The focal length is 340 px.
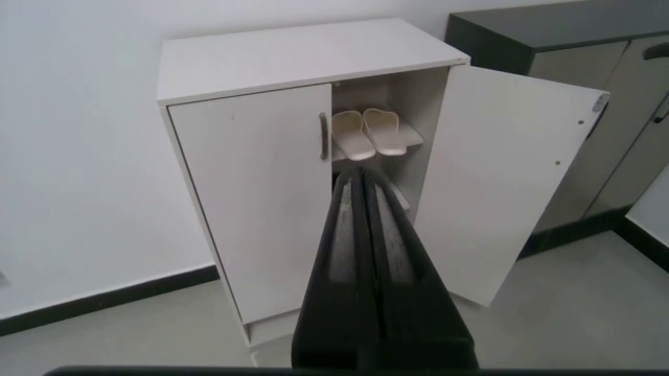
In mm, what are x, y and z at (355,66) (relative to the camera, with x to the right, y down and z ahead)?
(36, -197, 535)

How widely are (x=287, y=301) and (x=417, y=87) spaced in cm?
59.9

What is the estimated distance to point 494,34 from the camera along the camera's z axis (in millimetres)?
705

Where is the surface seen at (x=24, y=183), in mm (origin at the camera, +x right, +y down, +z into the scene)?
(-669, -20, 741)

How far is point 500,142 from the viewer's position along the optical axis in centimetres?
63.9

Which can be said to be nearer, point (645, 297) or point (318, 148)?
point (318, 148)

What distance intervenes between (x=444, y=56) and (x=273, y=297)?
643 mm

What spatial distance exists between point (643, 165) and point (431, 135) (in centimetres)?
94.5

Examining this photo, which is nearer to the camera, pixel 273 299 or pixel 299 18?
pixel 299 18

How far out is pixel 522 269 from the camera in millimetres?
1239

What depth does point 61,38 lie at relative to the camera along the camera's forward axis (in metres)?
0.607

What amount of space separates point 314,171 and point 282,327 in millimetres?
596

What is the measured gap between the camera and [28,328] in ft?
3.249

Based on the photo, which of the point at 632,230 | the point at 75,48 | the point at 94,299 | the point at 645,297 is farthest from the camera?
the point at 632,230

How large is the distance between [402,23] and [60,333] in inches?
48.78

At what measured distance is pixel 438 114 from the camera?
2.205 ft

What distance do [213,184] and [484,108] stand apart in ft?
1.602

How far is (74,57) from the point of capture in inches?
24.86

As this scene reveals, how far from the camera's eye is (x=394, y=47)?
23.79 inches

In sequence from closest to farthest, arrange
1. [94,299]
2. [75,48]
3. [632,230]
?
[75,48] < [94,299] < [632,230]

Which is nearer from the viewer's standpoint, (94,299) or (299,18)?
(299,18)

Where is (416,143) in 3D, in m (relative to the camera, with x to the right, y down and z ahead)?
(0.181, -0.106, 0.746)

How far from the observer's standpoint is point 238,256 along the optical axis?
694mm
